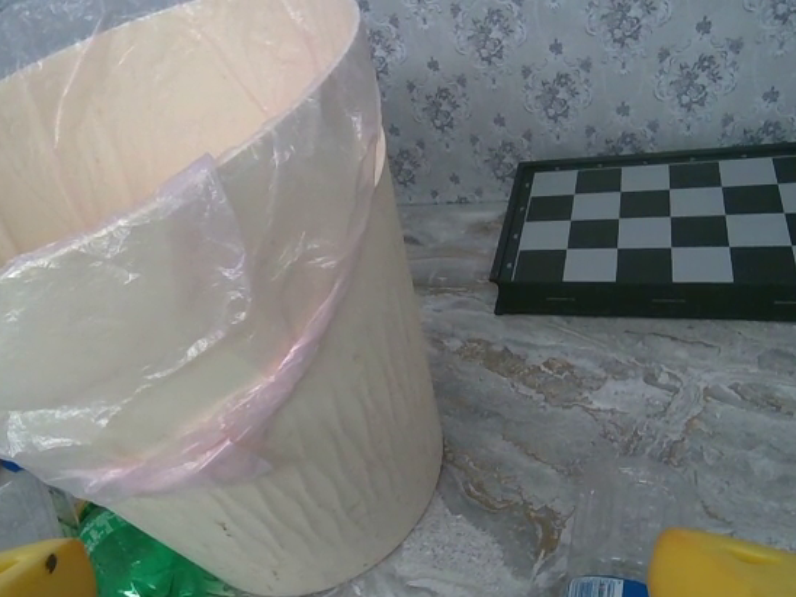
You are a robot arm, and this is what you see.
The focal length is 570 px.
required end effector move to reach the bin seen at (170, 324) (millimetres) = 61 to the left, then 3 up, then 94 forward
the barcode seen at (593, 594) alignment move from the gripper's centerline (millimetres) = 113 to the right, then 160 down
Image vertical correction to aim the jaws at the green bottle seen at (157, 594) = down
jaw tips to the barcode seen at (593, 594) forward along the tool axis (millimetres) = 132
